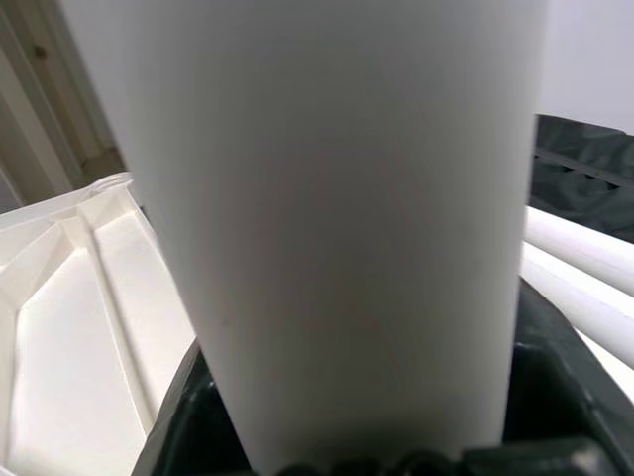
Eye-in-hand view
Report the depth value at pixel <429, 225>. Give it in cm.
Around 5.0 centimeters.

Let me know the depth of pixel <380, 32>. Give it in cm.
Close to 4.0 centimeters.

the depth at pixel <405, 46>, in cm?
The camera is 4.1 centimeters from pixel <405, 46>.

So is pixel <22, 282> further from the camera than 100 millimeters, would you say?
Yes.

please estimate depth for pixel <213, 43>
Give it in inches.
Pixel <213, 43> sits about 1.6 inches away.

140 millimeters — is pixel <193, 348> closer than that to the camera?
Yes.

